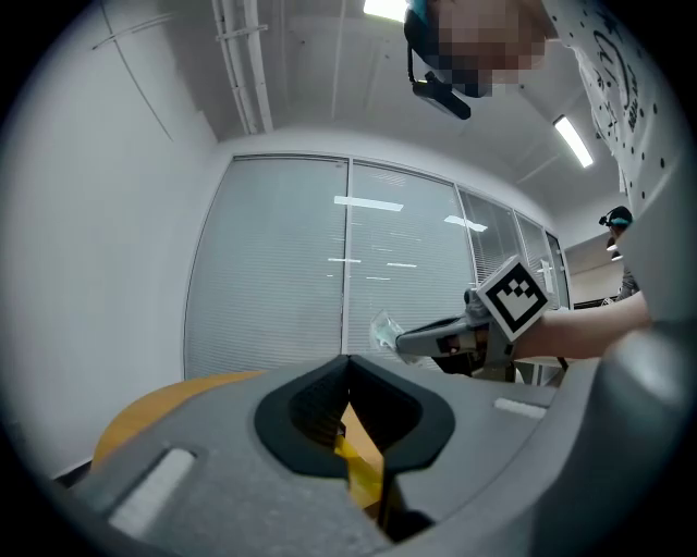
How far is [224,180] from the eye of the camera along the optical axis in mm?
1091

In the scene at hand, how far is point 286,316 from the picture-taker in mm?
957

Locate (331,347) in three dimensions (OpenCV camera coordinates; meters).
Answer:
(-0.100, 0.432, 0.955)

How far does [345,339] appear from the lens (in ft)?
3.175

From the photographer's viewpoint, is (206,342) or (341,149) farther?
(341,149)

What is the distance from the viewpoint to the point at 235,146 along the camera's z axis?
1167 mm

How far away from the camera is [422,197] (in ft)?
4.326

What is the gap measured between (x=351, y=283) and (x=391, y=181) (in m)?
0.996

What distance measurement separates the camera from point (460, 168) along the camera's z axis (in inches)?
61.05

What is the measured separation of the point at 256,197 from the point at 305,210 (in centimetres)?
41.5

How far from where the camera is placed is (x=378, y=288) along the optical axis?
1074 millimetres

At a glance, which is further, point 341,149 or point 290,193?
point 341,149

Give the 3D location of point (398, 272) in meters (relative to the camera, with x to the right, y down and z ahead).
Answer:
(0.350, -0.033, 1.121)

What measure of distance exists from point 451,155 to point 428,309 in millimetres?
1982

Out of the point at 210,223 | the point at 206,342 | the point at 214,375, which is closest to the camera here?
the point at 214,375

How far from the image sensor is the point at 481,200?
150.0 centimetres

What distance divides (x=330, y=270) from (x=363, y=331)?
442 mm

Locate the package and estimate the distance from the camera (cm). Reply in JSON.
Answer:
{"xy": [384, 329], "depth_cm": 23.3}
